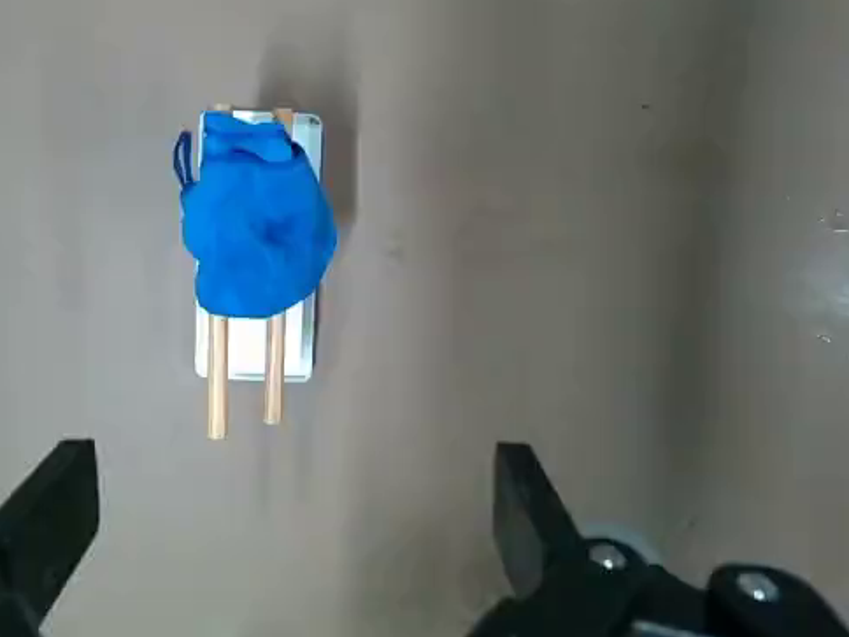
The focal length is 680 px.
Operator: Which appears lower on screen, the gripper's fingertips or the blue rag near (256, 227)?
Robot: The gripper's fingertips.
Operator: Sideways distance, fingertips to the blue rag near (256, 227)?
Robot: Left: 5.0 centimetres.
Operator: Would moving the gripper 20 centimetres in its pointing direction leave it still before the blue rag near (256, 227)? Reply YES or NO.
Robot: YES.
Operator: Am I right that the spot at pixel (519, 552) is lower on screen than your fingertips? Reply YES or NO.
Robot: YES.
